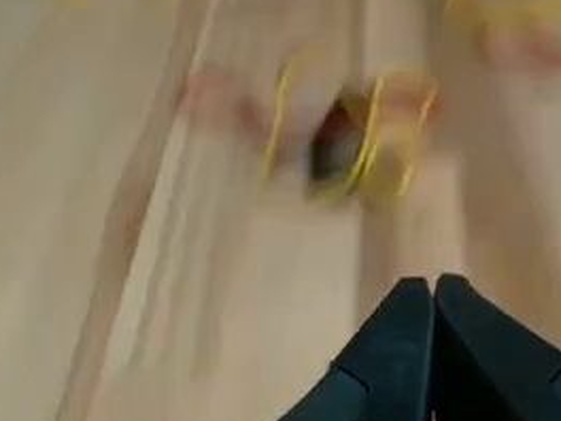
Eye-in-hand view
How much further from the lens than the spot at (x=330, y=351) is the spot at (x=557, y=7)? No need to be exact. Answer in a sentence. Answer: Compared with the spot at (x=330, y=351), the spot at (x=557, y=7) is farther from the lens by 14 centimeters.
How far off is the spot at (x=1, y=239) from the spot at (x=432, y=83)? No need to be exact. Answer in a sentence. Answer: The actual distance between the spot at (x=432, y=83) and the spot at (x=1, y=239) is close to 21 centimeters.
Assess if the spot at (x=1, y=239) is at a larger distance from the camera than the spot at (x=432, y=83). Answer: No
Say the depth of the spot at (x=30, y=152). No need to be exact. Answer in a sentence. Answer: The spot at (x=30, y=152) has a depth from the camera of 32 centimeters.
